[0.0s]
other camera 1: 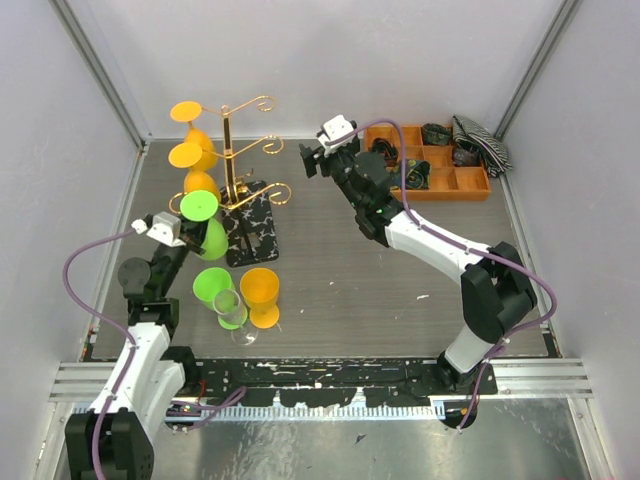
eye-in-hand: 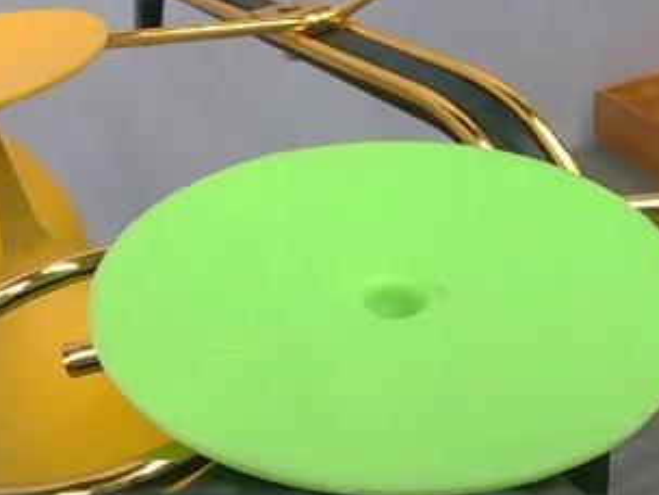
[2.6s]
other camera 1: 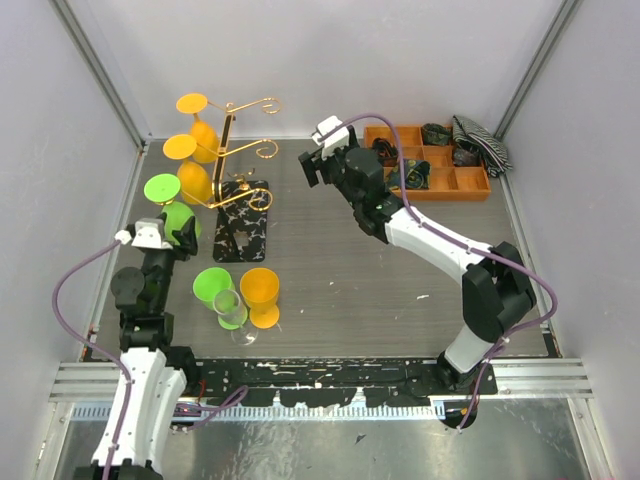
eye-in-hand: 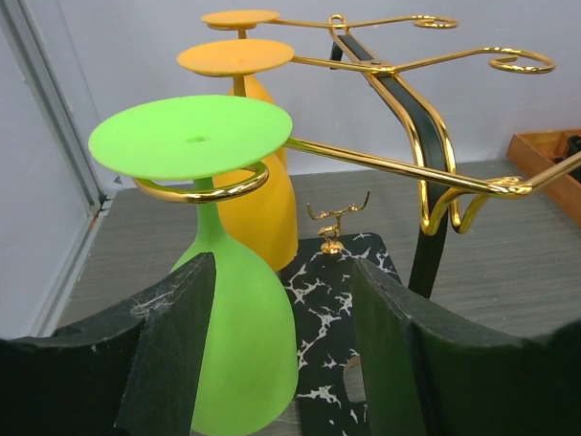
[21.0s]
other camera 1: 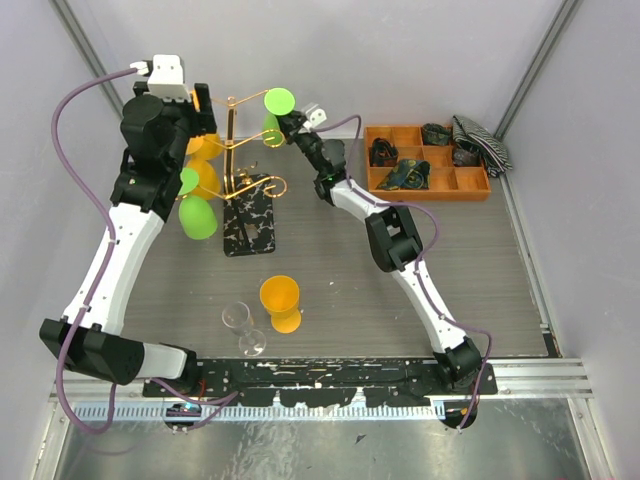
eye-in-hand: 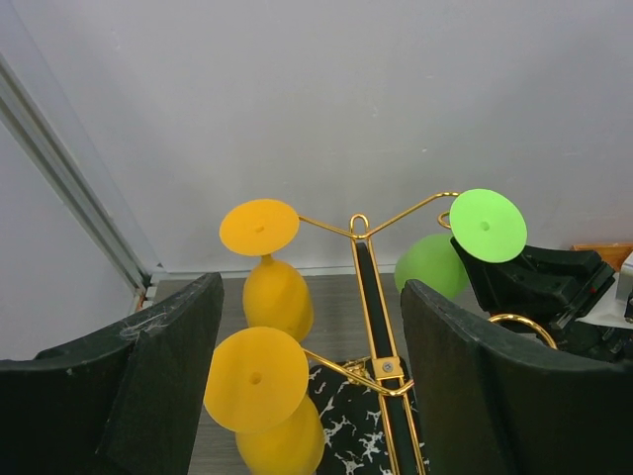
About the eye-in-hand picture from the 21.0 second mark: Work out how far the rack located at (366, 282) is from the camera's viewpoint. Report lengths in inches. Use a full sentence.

Measured from the camera, the rack located at (366, 282) is 13.2 in away.

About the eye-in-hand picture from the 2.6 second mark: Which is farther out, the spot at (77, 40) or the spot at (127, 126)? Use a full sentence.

Of the spot at (77, 40) and the spot at (127, 126), the one with the larger depth is the spot at (77, 40).

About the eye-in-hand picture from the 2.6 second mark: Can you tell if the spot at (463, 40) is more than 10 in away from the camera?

Yes.

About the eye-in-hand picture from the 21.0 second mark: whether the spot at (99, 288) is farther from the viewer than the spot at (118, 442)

Yes.

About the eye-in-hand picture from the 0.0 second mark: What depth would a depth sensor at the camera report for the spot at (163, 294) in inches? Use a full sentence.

The distance between the lens and the spot at (163, 294) is 4.2 in.

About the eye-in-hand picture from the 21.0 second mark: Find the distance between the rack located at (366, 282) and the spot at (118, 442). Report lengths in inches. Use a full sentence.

The Euclidean distance from the rack located at (366, 282) to the spot at (118, 442) measures 10.8 in.

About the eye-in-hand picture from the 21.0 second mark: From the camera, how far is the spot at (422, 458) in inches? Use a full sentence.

In camera coordinates, the spot at (422, 458) has a depth of 9.4 in.

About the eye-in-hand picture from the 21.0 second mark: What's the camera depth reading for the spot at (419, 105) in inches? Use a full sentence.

In camera coordinates, the spot at (419, 105) has a depth of 18.2 in.

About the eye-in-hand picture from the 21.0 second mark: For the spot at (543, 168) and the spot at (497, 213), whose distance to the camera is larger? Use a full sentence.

Measured from the camera, the farther of the spot at (543, 168) and the spot at (497, 213) is the spot at (543, 168).

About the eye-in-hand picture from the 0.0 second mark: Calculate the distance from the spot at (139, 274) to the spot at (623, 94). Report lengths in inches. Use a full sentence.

The Euclidean distance from the spot at (139, 274) to the spot at (623, 94) measures 27.1 in.

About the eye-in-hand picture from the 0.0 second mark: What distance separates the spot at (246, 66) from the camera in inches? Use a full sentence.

From the lens, the spot at (246, 66) is about 24.4 in away.

